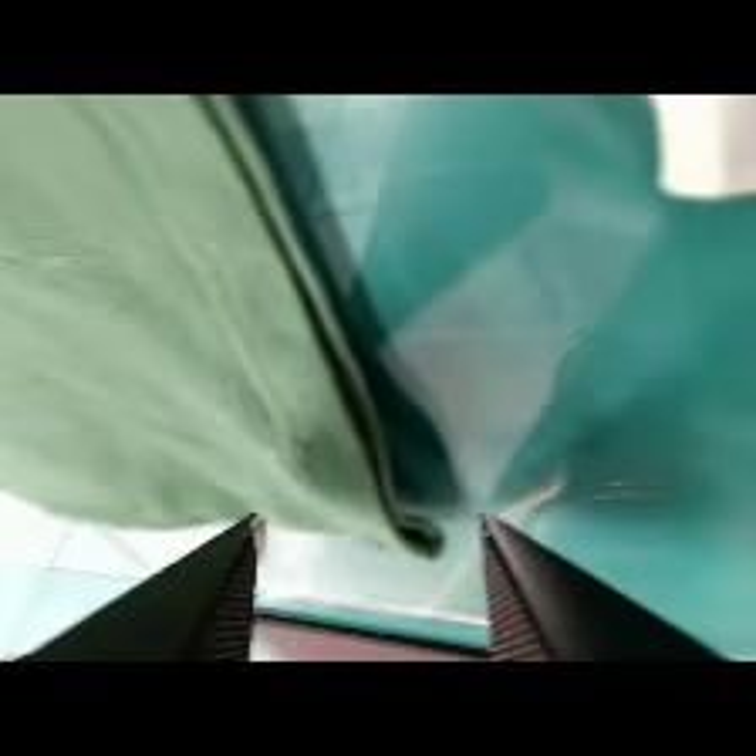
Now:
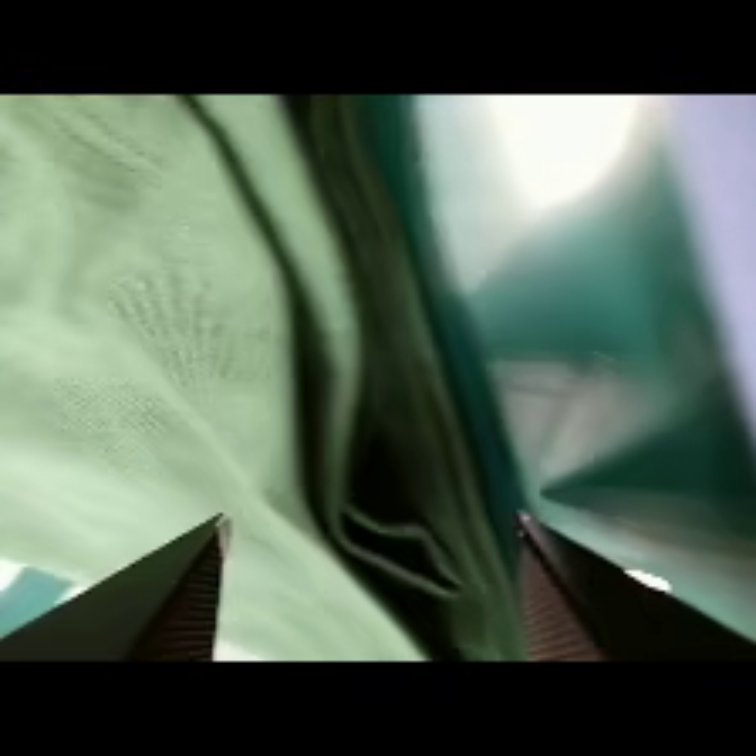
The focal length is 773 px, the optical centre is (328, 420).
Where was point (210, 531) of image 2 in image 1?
on the gripper
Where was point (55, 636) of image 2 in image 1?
on the gripper
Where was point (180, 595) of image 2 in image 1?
on the gripper
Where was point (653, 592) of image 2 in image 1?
on the gripper
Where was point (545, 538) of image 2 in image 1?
on the gripper
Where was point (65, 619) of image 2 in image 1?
on the gripper
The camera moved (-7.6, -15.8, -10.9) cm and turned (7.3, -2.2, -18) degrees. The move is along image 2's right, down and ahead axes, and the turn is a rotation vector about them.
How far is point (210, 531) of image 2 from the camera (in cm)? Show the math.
In image 1: it moves with the camera, so can't triangulate
Depth ≈ 15.6 cm
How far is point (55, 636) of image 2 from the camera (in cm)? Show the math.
In image 1: it moves with the camera, so can't triangulate
Depth ≈ 11.1 cm
